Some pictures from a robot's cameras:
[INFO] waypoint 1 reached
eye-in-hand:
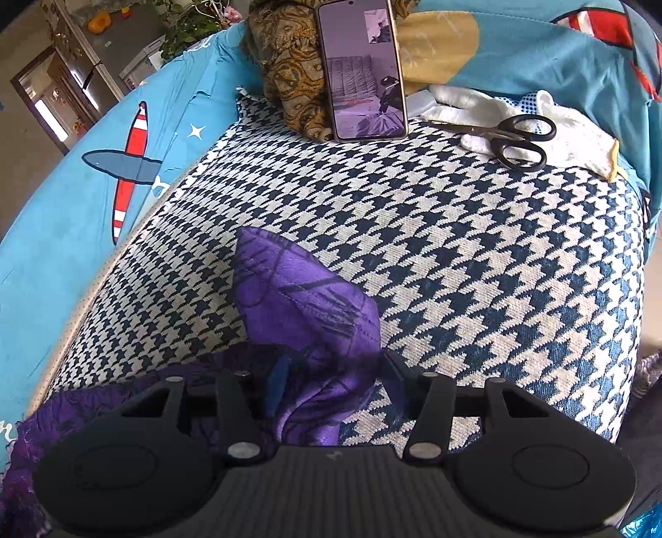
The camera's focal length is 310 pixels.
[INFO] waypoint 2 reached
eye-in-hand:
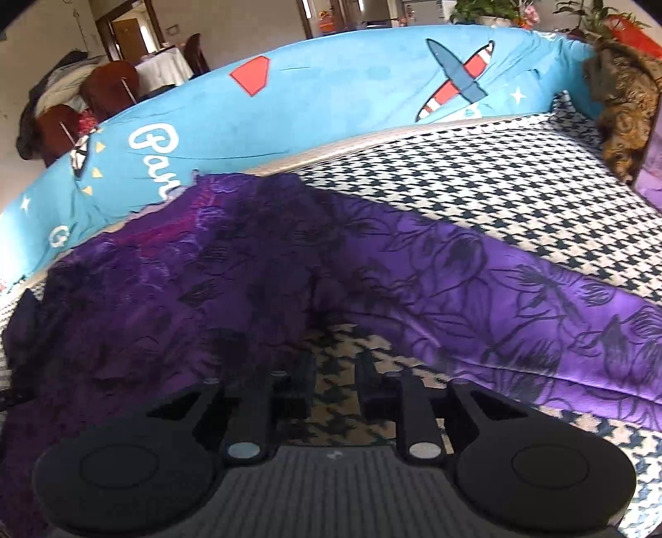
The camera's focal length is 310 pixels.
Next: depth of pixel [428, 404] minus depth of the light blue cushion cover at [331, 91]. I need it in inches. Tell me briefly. -11.6 in.
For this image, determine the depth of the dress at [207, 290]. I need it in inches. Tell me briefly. I'd say 10.7 in.
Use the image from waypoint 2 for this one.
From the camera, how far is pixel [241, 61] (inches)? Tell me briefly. It's about 13.7 in away.
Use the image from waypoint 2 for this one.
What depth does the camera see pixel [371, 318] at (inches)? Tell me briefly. Roughly 8.4 in.
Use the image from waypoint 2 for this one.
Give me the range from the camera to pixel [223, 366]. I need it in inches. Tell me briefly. Close to 8.4 in.
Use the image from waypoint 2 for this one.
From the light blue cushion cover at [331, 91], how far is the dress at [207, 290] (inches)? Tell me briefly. Just about 12.4 in.
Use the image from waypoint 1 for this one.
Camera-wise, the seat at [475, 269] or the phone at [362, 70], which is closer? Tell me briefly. The seat is the nearer one.
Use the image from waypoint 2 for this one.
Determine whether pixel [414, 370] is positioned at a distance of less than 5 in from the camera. No.
